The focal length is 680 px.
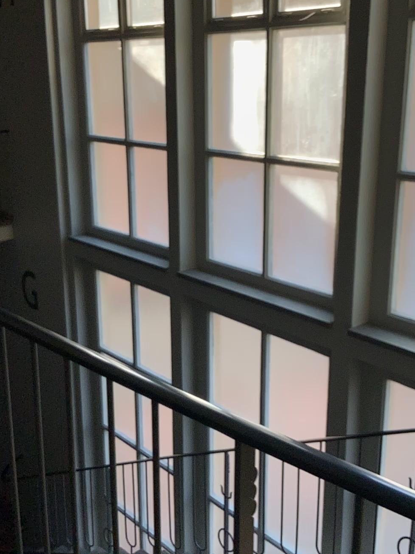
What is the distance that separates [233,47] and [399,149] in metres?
1.60

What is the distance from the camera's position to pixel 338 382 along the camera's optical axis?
423cm

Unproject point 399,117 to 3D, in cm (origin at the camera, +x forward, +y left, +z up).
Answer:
(371, -104, 87)

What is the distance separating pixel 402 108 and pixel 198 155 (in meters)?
1.69

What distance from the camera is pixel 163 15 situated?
489cm

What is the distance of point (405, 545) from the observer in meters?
3.59

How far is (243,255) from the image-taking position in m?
4.98

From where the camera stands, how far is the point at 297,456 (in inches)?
41.9

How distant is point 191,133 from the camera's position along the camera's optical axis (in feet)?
16.1

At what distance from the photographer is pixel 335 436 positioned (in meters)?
4.40

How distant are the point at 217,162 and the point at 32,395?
3587 mm

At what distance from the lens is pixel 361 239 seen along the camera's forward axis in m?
3.90

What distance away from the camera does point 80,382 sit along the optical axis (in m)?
1.43

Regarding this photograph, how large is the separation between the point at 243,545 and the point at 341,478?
279 millimetres

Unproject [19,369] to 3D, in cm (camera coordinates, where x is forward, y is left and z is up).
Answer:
(163, 45, -22)

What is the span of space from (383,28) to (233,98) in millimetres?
1478

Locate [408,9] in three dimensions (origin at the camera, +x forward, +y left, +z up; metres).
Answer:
(3.54, -1.05, 1.39)

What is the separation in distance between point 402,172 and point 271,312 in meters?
1.36
